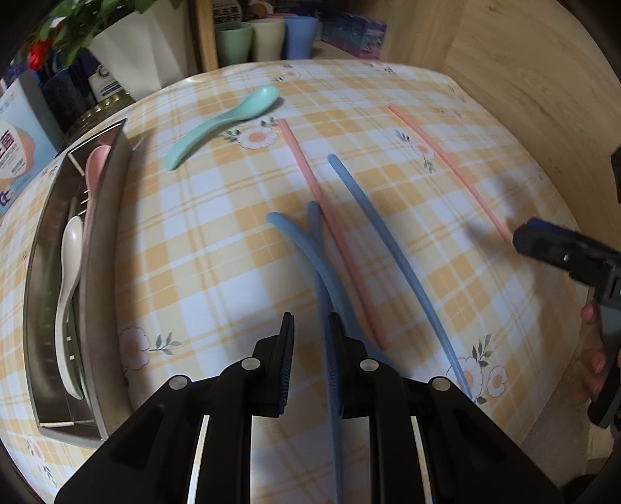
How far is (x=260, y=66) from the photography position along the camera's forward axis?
27.5cm

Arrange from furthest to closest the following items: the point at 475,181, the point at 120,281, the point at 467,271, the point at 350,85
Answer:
the point at 350,85 → the point at 475,181 → the point at 467,271 → the point at 120,281

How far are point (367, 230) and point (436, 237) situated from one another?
61 millimetres

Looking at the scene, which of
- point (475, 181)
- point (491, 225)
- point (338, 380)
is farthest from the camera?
point (475, 181)

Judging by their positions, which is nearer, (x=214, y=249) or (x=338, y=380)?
(x=338, y=380)

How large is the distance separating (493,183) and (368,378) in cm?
28.7

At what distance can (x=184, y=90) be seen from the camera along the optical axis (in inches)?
9.48

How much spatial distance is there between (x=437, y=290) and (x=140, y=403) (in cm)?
21.6

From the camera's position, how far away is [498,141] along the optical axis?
281mm

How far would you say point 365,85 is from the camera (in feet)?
0.936

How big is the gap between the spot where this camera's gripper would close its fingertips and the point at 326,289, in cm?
2.5

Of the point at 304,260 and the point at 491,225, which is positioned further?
the point at 491,225

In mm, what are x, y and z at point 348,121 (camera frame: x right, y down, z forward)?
(43, -149, 229)

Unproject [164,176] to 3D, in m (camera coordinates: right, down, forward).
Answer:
(-0.130, -0.073, 0.178)

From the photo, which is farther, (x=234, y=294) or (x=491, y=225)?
(x=491, y=225)

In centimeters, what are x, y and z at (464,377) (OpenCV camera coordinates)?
(10.9, 8.4, 12.6)

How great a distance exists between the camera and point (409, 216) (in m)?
0.178

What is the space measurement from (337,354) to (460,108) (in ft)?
1.539

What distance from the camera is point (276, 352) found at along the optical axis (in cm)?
8.3

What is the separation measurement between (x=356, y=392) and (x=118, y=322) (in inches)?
6.20

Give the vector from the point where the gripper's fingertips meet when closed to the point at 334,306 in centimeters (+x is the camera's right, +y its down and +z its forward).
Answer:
(1.5, -0.6, 0.6)

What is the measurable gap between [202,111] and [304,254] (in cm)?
22.3

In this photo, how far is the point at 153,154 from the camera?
0.625 feet

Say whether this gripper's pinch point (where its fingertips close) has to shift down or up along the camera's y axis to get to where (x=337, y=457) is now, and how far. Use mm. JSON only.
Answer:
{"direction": "down", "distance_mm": 80}

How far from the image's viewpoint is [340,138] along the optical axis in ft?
0.699

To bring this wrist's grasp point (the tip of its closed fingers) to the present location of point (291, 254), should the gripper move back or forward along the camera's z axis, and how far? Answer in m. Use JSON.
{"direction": "forward", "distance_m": 0.024}

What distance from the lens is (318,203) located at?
0.573 ft
